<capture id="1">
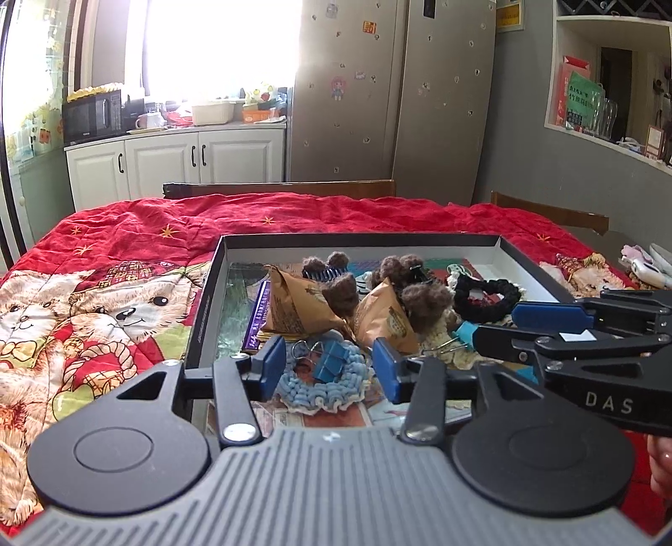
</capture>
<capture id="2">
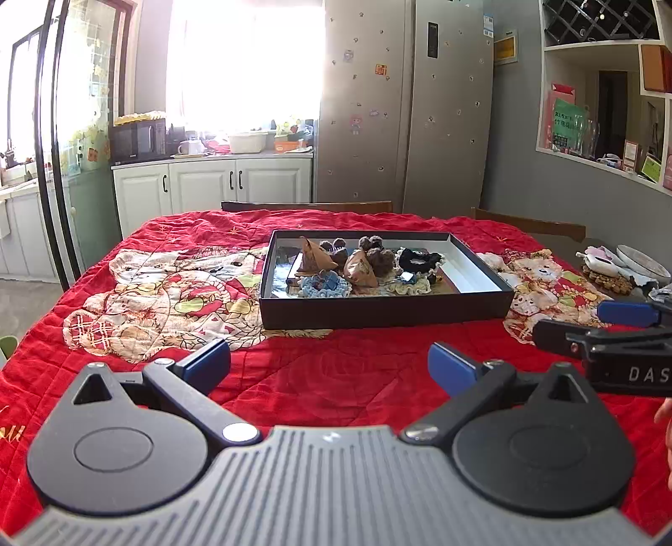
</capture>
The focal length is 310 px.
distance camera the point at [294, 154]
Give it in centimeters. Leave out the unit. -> 175.9
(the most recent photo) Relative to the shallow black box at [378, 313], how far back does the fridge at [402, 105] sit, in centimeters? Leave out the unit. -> 100.7
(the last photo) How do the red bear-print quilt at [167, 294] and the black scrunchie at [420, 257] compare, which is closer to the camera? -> red bear-print quilt
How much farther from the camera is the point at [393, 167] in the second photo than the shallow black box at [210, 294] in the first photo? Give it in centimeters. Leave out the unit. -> 126.3
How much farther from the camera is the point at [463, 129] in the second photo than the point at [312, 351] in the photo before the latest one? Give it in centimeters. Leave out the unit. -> 122.8
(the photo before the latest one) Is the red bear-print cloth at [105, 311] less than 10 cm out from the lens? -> No.
